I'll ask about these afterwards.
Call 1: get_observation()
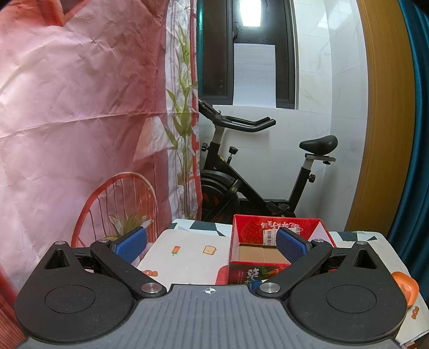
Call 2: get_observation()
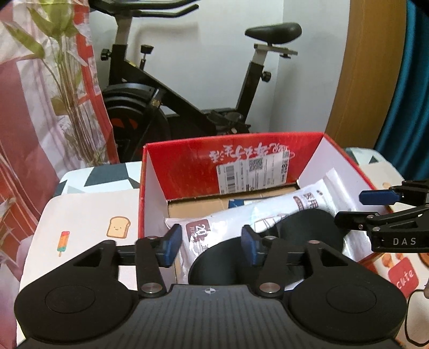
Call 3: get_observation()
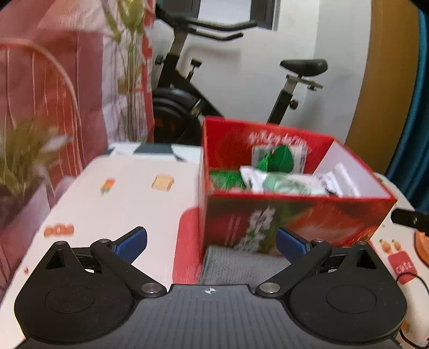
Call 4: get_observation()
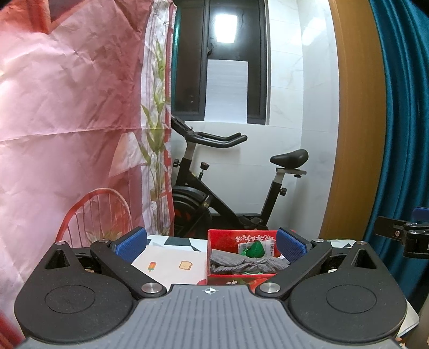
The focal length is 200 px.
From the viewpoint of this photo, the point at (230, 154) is 58 in away.
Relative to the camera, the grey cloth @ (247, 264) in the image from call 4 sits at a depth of 20 in.
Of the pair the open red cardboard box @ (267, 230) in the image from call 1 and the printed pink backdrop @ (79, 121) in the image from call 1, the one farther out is the open red cardboard box.
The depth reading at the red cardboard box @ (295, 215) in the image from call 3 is 8 in.
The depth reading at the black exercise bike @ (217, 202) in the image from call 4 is 50 in.
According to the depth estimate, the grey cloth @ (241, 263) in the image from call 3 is 8 in from the camera.
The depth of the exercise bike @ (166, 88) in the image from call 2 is 30 in.
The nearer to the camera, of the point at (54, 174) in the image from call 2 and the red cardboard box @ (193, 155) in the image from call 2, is the red cardboard box @ (193, 155) in the image from call 2.
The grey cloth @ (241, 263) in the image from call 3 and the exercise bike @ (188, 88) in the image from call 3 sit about 34 in from each other.
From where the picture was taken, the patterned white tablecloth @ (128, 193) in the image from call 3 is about 14 in away.
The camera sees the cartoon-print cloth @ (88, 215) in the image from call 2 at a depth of 13 in.
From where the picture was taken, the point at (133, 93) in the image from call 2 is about 29 in away.
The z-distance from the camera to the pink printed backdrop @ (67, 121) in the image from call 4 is 12 in.
